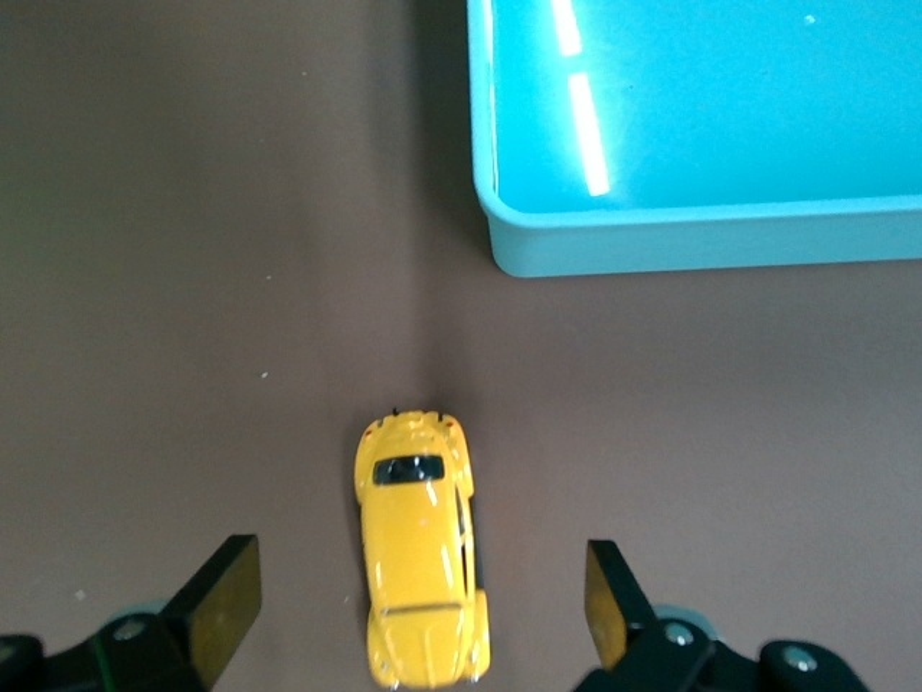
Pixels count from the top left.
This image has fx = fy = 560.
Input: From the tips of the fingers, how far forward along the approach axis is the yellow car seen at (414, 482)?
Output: 0.043 metres
